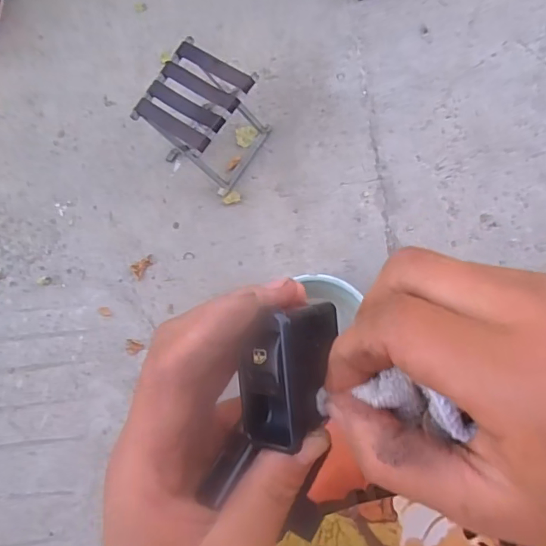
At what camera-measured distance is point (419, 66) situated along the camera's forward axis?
158.4cm

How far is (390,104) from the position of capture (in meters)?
1.588

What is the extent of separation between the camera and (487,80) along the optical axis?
157.3 centimetres

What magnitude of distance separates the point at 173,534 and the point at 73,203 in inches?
65.40

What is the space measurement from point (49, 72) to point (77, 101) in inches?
5.49

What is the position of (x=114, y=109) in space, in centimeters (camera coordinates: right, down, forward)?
(-55.6, -57.3, 166.6)

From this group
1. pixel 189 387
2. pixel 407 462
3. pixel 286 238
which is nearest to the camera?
pixel 407 462

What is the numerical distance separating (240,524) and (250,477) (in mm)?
17

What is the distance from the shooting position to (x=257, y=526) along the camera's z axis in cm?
17.8

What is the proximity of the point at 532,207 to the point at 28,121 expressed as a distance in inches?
68.74

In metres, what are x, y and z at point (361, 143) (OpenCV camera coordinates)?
(0.294, -0.429, 1.581)

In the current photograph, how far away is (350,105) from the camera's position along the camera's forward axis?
62.82 inches

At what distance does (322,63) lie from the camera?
64.07 inches

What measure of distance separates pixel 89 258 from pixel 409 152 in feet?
3.754

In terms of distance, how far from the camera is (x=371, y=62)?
161.0cm

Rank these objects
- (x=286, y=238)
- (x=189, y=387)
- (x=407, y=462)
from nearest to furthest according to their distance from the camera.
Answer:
(x=407, y=462) < (x=189, y=387) < (x=286, y=238)

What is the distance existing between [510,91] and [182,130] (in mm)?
1074

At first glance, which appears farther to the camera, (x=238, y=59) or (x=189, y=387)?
(x=238, y=59)

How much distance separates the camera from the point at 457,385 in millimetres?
131

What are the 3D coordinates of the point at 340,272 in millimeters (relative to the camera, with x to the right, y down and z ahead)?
(213, -1, 1499)

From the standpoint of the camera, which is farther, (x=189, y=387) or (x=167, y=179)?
(x=167, y=179)

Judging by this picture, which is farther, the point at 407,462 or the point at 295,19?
the point at 295,19

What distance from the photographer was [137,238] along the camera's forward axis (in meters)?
1.630
